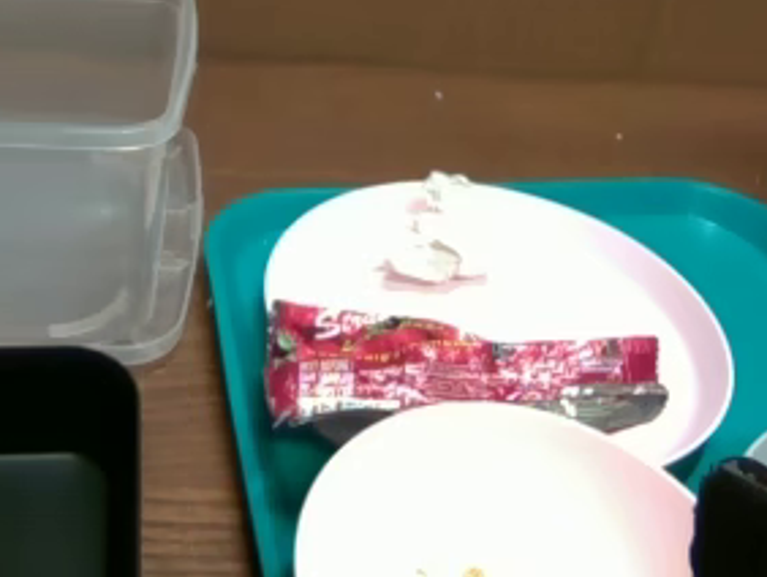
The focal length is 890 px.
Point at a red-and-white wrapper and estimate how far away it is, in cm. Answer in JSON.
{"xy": [357, 363], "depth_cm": 29.3}
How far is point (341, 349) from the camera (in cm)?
30.4
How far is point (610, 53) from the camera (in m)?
0.630
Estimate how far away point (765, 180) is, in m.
0.523
